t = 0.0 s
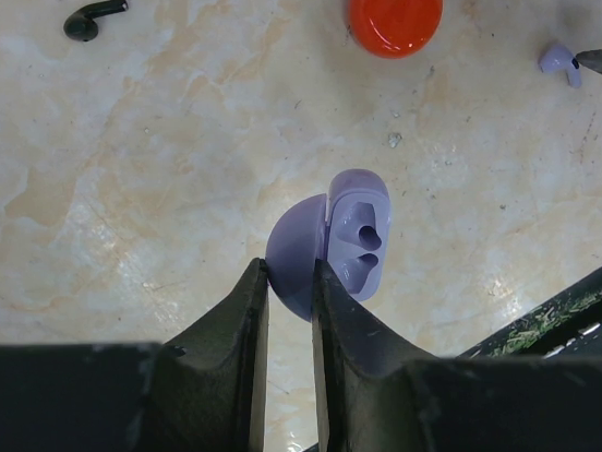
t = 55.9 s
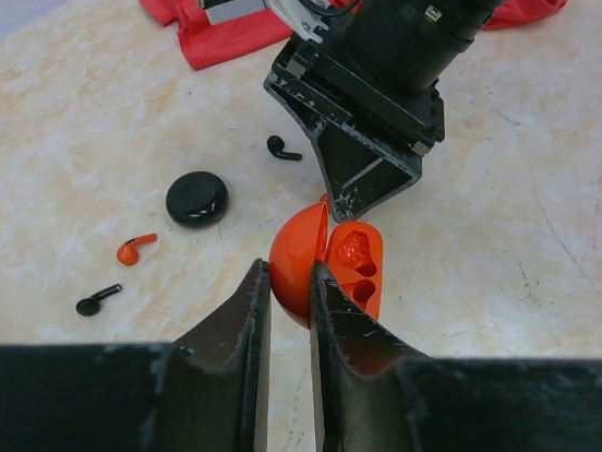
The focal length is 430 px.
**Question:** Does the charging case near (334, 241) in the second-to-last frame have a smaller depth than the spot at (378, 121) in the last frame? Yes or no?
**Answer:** Yes.

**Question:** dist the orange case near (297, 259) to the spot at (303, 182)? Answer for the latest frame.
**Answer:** 21.1 centimetres.

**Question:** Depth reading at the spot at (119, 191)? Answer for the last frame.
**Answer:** 35.8 centimetres.

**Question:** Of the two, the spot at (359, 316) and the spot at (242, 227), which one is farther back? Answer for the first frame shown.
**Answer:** The spot at (242, 227).

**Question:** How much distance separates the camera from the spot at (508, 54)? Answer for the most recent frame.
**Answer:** 40.3 centimetres.

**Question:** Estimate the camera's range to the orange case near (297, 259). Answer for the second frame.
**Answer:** 14.0 centimetres.

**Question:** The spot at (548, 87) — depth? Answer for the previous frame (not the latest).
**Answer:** 26.1 centimetres.

